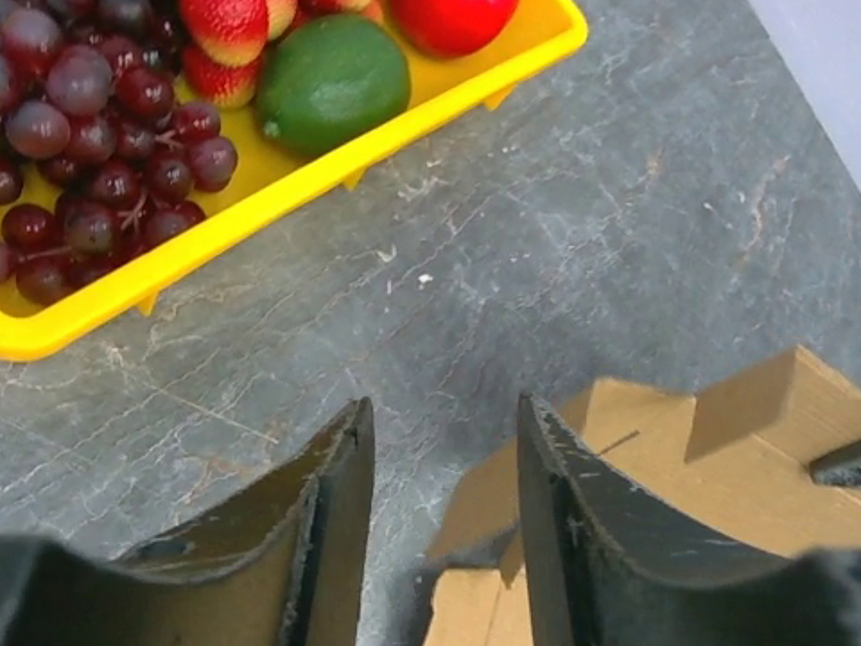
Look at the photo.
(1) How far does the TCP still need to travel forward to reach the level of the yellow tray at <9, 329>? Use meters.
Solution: Still 0.06 m.
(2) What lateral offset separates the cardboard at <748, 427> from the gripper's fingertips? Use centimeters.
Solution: Close to 11 cm to the right.
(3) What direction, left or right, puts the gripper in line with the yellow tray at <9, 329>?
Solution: Pretty sure it's left.
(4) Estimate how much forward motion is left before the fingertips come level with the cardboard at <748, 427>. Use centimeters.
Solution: It's 5 cm.
